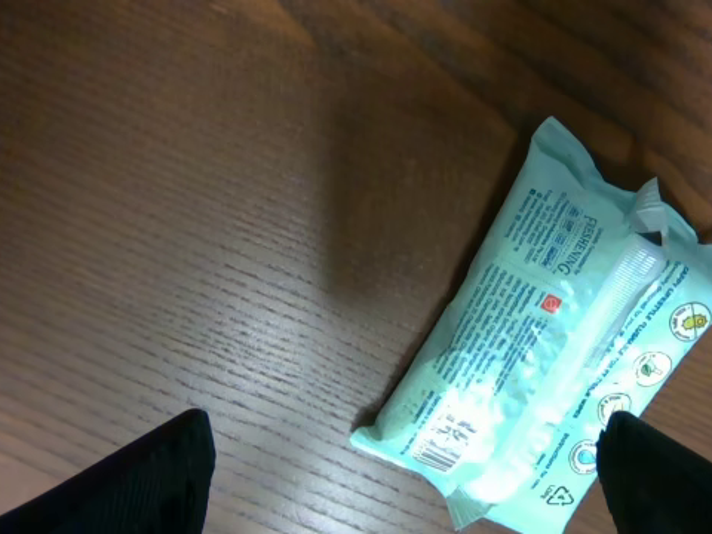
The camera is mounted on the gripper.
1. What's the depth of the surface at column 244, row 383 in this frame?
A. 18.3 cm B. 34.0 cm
A.
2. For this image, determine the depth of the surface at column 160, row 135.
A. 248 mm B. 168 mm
B.
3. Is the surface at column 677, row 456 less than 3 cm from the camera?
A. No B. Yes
A.
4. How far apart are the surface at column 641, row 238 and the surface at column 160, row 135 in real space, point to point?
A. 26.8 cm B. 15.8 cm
B.
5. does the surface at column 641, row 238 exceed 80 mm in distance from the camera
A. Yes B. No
A.
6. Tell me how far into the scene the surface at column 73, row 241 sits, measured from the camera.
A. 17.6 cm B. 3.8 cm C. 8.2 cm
A.
